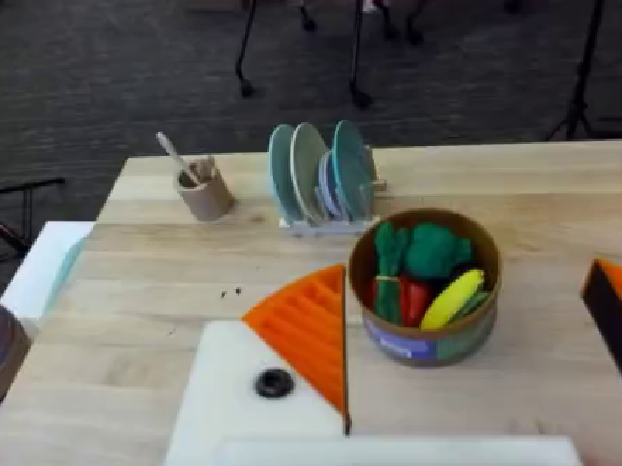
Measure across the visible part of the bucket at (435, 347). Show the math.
Actual span ≈ 15.1 cm
Opposite edges: (425, 209), (425, 365)
Span in pixels = 365 - 209 = 156 px
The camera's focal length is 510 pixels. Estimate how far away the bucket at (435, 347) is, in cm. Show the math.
Distance = focal length × actual span / span in pixels = 510 × 15.1 / 156 = 49.4 cm
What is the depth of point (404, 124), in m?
2.027
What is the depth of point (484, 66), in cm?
213.9
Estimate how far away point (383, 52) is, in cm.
232.7
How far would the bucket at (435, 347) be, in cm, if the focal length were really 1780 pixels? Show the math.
Distance = focal length × actual span / span in pixels = 1780 × 15.1 / 156 = 172.3 cm
